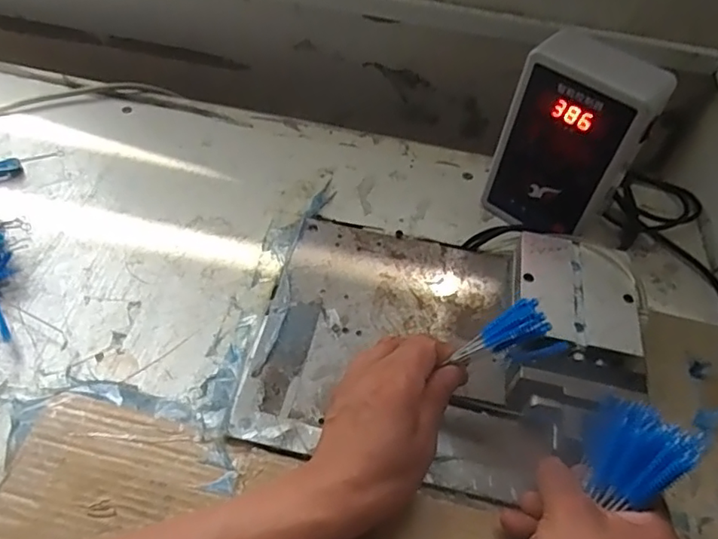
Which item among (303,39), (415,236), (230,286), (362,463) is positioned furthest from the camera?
(303,39)

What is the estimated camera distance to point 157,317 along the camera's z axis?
0.484 meters

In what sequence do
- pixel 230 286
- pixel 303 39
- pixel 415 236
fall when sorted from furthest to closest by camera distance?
pixel 303 39, pixel 415 236, pixel 230 286

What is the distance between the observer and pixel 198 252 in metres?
0.530

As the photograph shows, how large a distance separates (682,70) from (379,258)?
0.418m

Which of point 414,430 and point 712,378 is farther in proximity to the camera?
point 712,378

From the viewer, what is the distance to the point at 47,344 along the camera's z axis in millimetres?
457

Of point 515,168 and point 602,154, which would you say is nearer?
point 602,154

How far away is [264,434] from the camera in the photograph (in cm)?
41.6

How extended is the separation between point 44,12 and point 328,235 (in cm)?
53.1

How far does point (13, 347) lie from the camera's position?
1.487ft

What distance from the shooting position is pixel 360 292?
503 mm

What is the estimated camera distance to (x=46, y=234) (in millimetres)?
524

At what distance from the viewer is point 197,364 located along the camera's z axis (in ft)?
1.503

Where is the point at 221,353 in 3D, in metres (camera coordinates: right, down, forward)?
(-0.112, 0.068, 0.468)

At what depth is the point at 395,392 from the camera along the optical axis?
1.169 ft

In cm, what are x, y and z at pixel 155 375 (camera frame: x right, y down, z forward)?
(-16.0, 8.3, 45.0)

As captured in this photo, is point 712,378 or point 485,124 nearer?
point 712,378

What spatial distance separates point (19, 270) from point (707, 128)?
729 millimetres

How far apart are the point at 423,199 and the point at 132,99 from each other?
0.359 m

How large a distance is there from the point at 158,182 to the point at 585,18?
1.614ft

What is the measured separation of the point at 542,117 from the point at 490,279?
0.148 metres

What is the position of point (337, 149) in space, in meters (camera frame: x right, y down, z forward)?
(-0.024, -0.134, 0.641)
